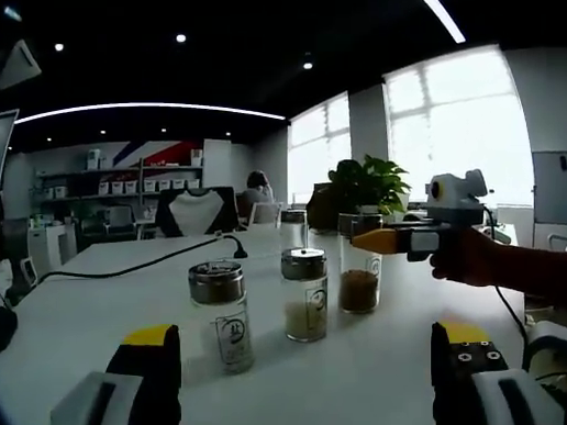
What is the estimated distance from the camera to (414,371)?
0.13 meters

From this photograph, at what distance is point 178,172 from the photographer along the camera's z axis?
15.218 ft

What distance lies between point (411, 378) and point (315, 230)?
108.1 cm

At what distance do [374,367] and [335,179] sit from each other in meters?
0.98

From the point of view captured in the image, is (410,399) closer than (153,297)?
Yes

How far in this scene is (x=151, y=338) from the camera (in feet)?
0.26

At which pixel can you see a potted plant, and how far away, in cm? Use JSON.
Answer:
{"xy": [366, 189], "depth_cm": 96.2}

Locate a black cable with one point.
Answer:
(131, 269)

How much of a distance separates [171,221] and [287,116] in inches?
148.81

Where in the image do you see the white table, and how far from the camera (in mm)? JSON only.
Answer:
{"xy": [322, 414], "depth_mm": 105}

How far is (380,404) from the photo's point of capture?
0.10 metres

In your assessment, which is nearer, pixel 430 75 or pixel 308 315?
pixel 308 315

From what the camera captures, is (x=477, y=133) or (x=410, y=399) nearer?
(x=410, y=399)

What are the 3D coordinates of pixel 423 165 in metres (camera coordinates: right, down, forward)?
(1.539, -0.553, 2.193)

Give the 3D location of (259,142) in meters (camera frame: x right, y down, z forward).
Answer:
(-0.595, -1.712, 5.443)

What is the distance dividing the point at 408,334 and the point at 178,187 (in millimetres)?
5069

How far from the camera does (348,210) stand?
1.04 meters

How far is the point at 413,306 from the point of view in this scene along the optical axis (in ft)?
0.81

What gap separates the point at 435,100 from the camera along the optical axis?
77.30 inches

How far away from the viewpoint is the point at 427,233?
0.21 m
